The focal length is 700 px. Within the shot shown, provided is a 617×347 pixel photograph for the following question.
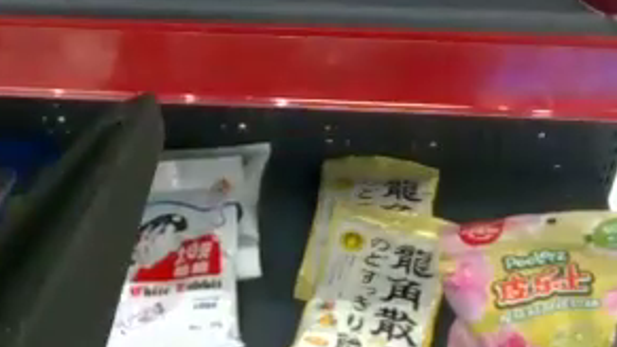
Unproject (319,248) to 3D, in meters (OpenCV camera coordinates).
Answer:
(0.015, 0.079, 0.739)

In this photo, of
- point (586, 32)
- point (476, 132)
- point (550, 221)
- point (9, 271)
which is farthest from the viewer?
point (476, 132)

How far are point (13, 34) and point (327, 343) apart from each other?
0.416 m

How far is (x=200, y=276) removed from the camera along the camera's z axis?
70.6cm

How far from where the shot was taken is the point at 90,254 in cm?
9.6

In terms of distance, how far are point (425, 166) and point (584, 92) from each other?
0.487 metres

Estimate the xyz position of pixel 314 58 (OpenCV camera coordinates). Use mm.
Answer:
(4, -55, 333)

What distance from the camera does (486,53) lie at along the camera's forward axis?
31.8 centimetres

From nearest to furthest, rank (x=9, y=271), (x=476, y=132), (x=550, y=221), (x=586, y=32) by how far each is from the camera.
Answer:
(x=9, y=271) < (x=586, y=32) < (x=550, y=221) < (x=476, y=132)

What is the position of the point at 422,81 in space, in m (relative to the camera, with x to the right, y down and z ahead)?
(0.056, -0.044, 0.328)

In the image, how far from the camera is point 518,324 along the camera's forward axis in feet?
1.880

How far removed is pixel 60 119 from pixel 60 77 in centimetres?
51.8

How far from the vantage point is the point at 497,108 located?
32.8 centimetres

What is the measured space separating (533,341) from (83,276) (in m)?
0.550

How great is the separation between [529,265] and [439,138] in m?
0.280

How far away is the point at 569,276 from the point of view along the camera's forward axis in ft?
1.794

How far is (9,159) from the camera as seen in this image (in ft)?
2.787

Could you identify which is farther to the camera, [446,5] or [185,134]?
[185,134]

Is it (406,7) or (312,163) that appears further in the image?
(312,163)

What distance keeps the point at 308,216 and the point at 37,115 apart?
0.345 m

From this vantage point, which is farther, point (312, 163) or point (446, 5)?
point (312, 163)

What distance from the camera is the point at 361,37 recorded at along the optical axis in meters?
0.325

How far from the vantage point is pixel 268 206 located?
0.806 m
